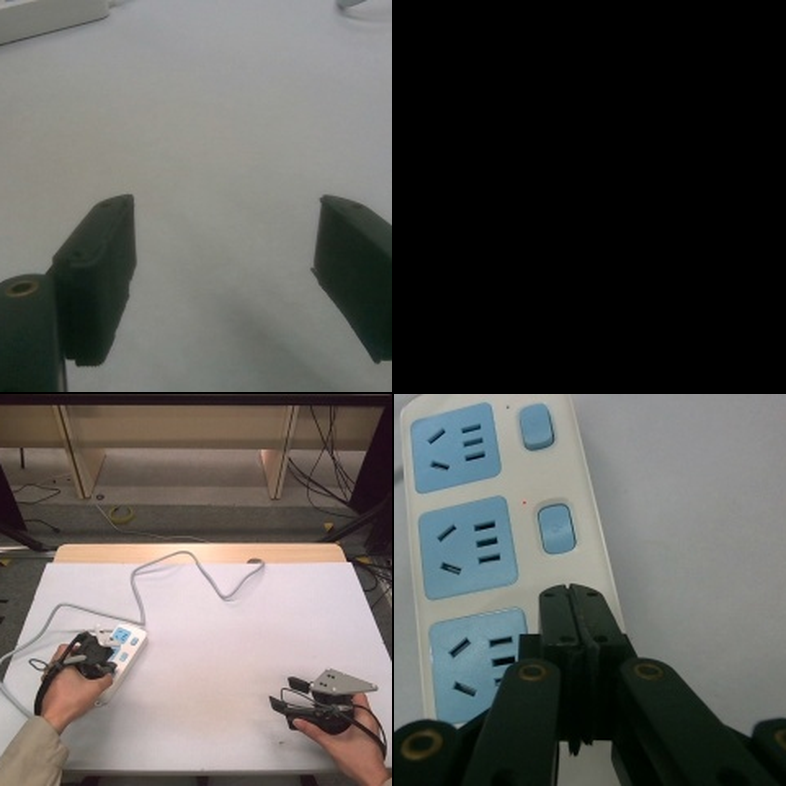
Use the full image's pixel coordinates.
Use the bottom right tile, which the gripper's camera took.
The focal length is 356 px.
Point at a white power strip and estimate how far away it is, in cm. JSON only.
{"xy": [504, 541], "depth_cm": 12.8}
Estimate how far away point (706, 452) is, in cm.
15.7
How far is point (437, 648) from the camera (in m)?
0.123
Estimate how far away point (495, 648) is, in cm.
12.0
